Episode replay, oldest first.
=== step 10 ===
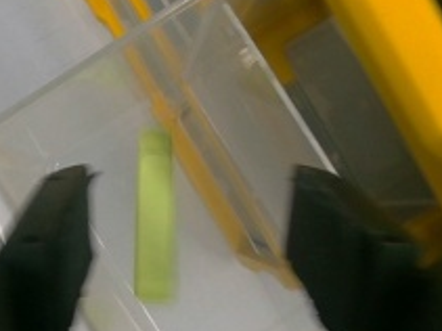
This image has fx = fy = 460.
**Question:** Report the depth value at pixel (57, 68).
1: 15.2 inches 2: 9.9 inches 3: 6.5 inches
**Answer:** 1: 15.2 inches

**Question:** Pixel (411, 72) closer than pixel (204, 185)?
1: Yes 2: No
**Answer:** 1: Yes

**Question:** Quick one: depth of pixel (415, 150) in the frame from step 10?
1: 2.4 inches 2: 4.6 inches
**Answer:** 2: 4.6 inches

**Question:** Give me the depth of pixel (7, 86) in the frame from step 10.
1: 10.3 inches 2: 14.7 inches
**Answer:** 2: 14.7 inches

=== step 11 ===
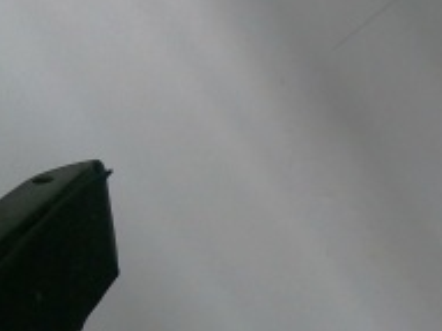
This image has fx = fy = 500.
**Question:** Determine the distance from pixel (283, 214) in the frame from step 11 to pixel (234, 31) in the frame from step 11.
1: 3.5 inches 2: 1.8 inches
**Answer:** 1: 3.5 inches

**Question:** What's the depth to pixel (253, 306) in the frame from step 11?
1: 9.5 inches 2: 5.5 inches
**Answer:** 1: 9.5 inches

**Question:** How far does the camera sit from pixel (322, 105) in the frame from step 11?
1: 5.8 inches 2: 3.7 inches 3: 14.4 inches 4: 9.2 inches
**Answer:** 4: 9.2 inches

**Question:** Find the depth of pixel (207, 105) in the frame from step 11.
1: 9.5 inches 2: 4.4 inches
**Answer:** 1: 9.5 inches

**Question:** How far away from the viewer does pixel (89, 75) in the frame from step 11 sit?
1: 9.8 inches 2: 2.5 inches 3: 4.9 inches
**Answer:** 1: 9.8 inches

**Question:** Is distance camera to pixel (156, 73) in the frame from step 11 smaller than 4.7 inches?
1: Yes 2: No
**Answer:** 2: No

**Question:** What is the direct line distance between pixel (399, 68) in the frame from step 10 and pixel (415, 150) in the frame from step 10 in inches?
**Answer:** 0.8 inches

